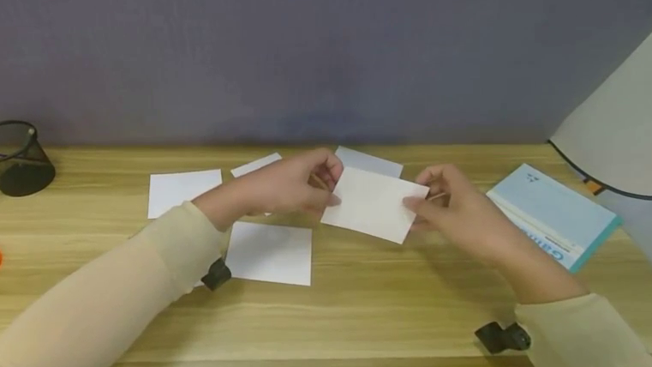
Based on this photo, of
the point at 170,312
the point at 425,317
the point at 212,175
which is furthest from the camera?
the point at 212,175

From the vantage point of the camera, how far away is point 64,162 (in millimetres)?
567

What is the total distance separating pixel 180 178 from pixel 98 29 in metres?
0.267

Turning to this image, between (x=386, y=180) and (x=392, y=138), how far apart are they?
0.200 m

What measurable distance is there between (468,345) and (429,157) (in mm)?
323

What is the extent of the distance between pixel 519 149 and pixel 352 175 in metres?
0.388

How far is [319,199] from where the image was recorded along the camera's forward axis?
1.564 feet

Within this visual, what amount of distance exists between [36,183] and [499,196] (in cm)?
70.4

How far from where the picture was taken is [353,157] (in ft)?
2.257

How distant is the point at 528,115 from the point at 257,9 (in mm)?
496

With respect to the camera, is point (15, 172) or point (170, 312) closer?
point (170, 312)

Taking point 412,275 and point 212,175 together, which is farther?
point 212,175

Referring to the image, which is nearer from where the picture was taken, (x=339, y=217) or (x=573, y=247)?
(x=339, y=217)

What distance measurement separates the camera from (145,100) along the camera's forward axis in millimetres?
510

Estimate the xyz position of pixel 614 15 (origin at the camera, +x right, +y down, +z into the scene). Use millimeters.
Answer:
(352, -232, 540)

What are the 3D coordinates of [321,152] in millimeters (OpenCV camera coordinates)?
(-5, -41, 486)

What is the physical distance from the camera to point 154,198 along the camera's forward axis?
1.848ft

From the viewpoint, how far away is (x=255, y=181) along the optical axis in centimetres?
42.2

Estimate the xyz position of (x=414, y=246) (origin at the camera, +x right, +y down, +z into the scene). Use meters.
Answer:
(0.114, 0.092, 0.576)

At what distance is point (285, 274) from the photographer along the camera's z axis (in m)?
0.517

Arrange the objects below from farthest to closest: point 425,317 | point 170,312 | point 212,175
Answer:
point 212,175 > point 425,317 > point 170,312

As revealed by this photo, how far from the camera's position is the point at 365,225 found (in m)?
0.521

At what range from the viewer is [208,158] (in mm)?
610
